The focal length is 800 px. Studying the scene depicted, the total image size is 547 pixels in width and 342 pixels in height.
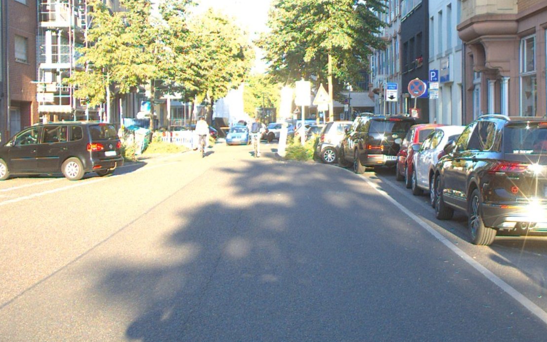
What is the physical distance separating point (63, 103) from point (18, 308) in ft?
134

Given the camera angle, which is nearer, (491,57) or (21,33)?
(491,57)

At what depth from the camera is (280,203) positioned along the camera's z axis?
15.7m

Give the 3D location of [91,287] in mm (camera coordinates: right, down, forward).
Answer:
(-1741, 1058, 7801)

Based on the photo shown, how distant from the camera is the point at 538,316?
21.6ft

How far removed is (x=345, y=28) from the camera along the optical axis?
112 ft

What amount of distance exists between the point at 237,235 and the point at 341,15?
24589 millimetres

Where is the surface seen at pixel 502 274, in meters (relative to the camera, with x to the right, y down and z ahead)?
(2.44, 1.05, 8.49)

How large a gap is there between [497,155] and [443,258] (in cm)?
137

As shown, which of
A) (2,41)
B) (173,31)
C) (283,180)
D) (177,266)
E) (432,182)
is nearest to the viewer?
(177,266)

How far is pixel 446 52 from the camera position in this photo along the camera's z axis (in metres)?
35.0

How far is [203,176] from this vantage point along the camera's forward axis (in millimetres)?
23843

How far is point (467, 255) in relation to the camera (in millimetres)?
9768

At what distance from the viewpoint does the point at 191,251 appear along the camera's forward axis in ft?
32.7

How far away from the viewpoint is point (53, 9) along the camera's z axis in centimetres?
4681

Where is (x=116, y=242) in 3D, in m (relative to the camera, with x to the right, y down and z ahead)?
(-2.09, 0.91, 10.80)

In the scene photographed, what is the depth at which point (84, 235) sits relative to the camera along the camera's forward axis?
38.0 feet

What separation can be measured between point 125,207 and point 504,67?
550 inches

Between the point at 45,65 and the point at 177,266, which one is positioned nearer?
the point at 177,266

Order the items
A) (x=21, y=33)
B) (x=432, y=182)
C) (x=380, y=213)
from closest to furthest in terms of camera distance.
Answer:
(x=380, y=213) < (x=432, y=182) < (x=21, y=33)

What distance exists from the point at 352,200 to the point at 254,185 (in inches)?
167

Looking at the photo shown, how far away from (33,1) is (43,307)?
36.8 meters
